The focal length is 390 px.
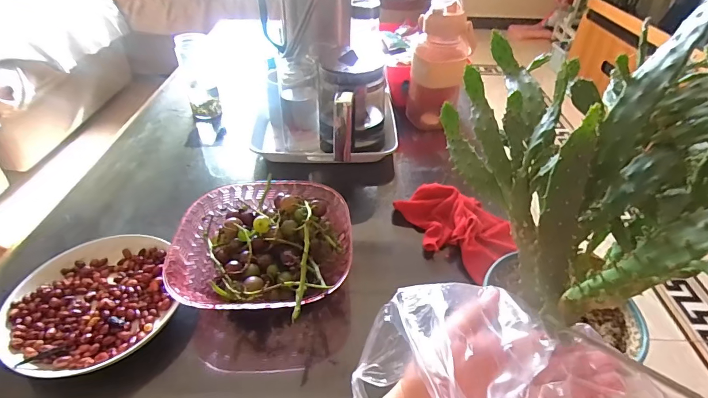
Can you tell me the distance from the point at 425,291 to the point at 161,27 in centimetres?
203.4

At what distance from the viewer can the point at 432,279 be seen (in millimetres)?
599

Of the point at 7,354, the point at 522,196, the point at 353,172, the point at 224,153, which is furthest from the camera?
the point at 224,153

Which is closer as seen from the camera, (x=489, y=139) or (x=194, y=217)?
(x=489, y=139)

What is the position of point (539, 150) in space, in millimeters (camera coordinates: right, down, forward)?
(133, -34, 280)

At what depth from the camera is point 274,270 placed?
49.5 cm

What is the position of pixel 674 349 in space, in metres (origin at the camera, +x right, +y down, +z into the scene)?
(0.756, 0.355, 0.923)

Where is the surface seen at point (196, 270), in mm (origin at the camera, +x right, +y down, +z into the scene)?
(-205, 92, 508)

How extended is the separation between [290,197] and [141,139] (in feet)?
1.68

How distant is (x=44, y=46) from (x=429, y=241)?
1597mm

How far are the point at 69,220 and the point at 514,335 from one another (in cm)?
70.3

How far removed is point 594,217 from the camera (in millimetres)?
270

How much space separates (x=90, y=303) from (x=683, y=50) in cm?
62.1

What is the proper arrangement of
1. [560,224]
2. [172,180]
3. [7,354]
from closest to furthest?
[560,224] → [7,354] → [172,180]

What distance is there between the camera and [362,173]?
0.83m

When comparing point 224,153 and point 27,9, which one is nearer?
point 224,153

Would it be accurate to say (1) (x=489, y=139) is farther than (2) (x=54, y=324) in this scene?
No

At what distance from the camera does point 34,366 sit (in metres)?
0.42

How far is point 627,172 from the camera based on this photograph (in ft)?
0.85

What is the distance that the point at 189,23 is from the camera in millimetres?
1833

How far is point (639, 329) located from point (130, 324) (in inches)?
20.94

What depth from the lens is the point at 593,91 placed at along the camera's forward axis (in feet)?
0.81

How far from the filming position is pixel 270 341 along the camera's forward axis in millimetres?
524
